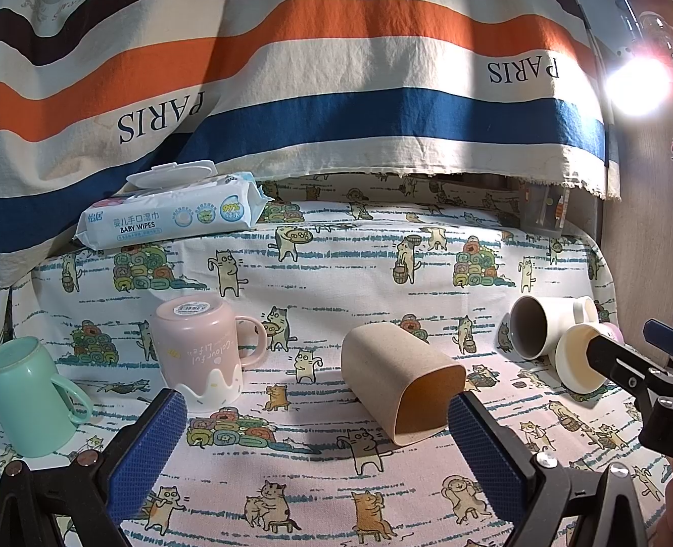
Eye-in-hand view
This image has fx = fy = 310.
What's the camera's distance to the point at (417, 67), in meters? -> The camera is 0.313 meters from the point at (417, 67).
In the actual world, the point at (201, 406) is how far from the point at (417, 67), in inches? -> Close to 17.4 inches.
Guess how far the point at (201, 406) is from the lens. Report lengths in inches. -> Close to 9.6 inches.
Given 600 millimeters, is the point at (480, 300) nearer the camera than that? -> yes
